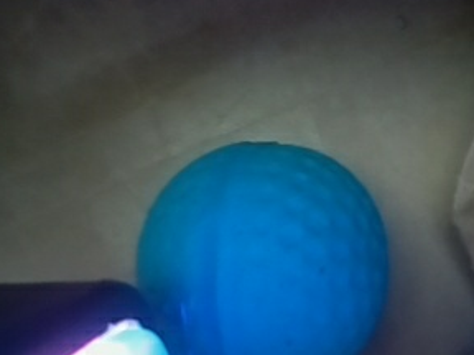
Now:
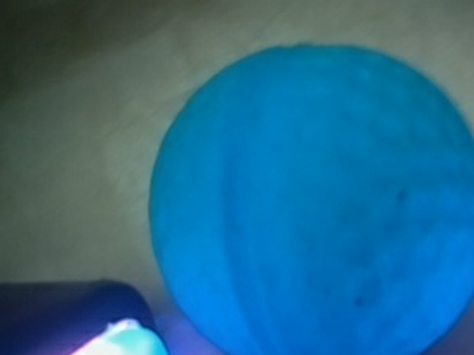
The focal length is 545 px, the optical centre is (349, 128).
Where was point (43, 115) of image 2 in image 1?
[42, 179]
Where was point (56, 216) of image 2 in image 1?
[55, 260]
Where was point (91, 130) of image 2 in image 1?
[82, 192]
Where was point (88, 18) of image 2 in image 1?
[78, 102]
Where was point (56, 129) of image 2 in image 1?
[53, 190]
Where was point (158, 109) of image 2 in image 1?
[137, 175]
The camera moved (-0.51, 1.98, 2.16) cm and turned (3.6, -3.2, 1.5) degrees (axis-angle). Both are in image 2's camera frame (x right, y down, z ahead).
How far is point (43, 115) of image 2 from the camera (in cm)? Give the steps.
In image 1: (42, 179)
Lens distortion: too large to triangulate
Estimated depth ≈ 8.3 cm
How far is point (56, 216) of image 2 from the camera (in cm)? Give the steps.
In image 1: (55, 260)
Lens distortion: too large to triangulate
Estimated depth ≈ 8.1 cm
